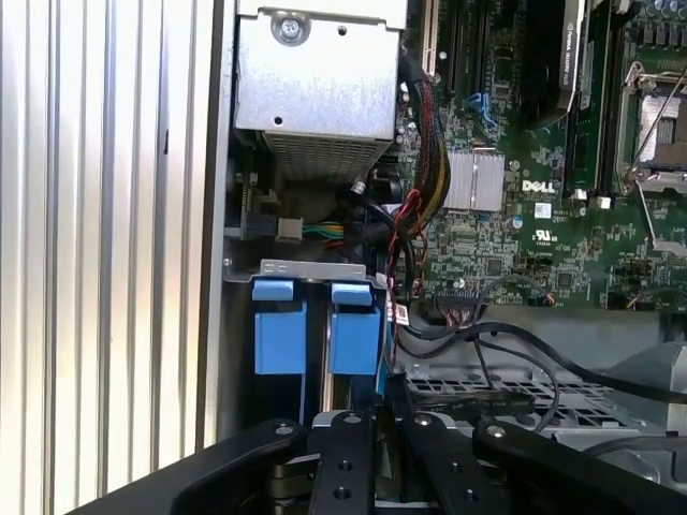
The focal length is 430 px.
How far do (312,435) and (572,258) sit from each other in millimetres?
301

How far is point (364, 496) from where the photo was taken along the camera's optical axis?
2.94 inches

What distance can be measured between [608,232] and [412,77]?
0.691 ft

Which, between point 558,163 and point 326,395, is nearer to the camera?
point 326,395

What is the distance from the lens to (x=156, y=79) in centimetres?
31.2

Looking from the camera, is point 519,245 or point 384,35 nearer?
point 384,35

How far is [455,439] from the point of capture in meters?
0.095

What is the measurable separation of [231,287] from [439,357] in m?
0.215

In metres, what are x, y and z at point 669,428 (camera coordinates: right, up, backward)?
(0.200, -0.101, -0.258)

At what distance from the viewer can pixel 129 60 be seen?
309 mm

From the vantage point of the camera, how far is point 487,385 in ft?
1.055

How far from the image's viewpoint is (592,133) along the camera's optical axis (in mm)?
303

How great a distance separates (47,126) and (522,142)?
350mm

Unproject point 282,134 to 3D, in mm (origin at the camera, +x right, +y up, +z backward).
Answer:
(-23, 50, -166)

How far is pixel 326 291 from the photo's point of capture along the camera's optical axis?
0.613 feet

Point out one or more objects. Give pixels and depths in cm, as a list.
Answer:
- disk (353, 344): 18.0 cm

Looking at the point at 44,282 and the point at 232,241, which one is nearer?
the point at 232,241

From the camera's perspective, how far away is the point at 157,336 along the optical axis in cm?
31.8
